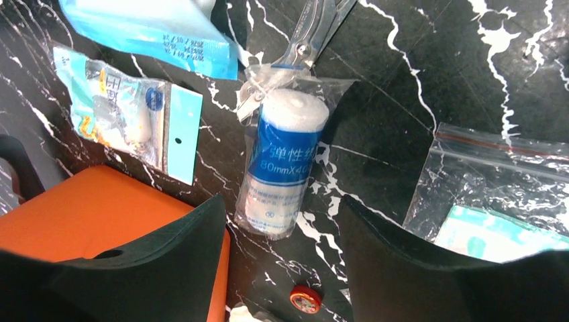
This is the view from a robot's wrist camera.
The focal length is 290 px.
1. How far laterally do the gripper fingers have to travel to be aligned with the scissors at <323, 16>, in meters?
Compared with the fingertips, the scissors at <323, 16> sits off to the side by 0.018 m right.
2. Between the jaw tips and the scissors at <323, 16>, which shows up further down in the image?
In the image, the jaw tips appear further down.
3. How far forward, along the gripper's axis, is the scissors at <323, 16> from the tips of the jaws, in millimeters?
The remaining forward travel before the fingers are even with the scissors at <323, 16> is 44 mm.
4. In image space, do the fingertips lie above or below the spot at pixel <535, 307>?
In the image, the fingertips are above the spot at pixel <535, 307>.
